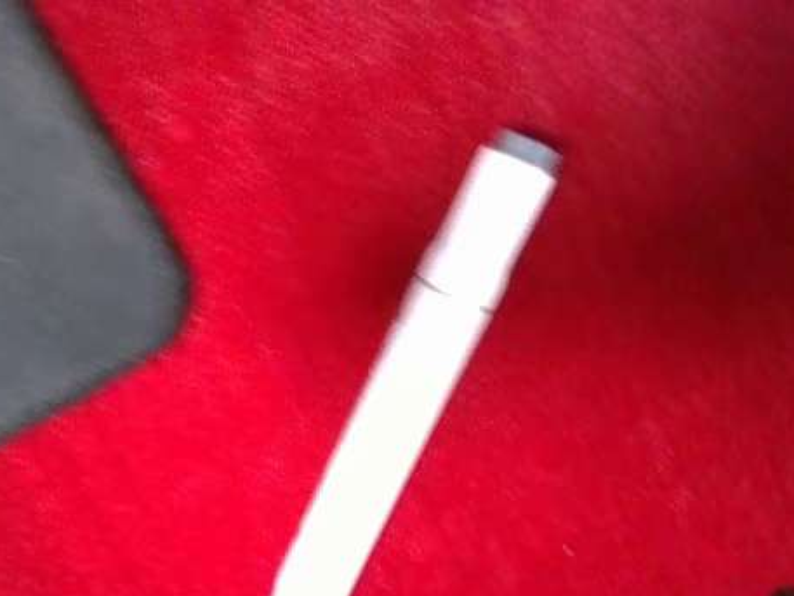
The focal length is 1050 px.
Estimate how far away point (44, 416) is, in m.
0.259
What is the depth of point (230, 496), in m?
0.268
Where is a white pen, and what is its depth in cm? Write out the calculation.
Location: (397, 426)
Edge pixels: (356, 401), (427, 437)
Size in the image = √((427 − 356)² + (437 − 401)²) = 80 px
True size ≈ 1.9 cm
Depth = focal length × true size / size in the image = 1050 × 1.9 / 80 = 24.9 cm
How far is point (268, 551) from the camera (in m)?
0.274
